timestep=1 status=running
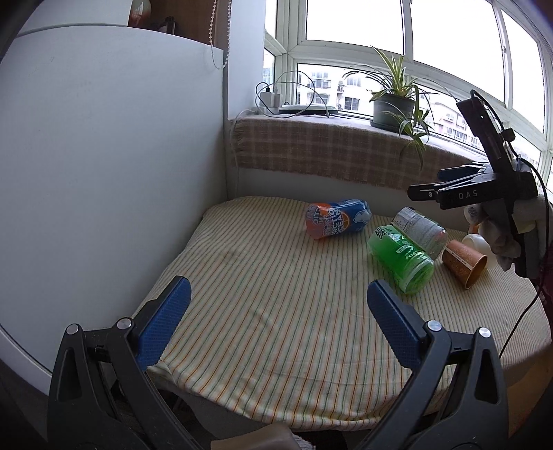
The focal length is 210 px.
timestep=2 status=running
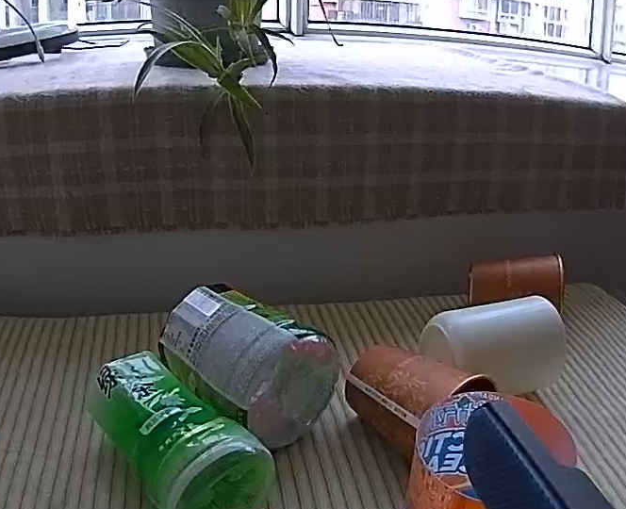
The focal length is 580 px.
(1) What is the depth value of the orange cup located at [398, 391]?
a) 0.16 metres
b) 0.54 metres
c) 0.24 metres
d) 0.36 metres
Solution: d)
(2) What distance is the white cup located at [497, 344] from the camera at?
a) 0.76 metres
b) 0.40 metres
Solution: b)
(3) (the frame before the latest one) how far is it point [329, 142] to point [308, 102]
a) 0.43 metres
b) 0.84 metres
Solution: b)
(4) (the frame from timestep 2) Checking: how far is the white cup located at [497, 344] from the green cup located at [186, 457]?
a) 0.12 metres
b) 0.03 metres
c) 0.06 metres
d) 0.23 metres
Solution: d)
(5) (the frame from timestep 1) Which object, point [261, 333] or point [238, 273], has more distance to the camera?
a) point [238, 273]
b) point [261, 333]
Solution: a)
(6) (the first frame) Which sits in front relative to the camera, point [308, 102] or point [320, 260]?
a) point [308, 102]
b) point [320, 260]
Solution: b)
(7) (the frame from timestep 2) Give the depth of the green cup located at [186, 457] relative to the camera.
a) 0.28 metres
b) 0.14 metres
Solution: a)
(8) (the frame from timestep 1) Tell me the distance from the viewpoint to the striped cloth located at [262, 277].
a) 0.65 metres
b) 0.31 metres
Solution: b)
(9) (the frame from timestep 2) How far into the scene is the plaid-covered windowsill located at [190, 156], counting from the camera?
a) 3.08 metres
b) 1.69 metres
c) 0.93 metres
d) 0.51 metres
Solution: d)
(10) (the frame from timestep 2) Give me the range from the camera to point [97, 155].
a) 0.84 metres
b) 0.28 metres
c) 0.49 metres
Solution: c)
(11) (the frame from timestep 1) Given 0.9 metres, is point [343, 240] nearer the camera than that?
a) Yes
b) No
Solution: a)
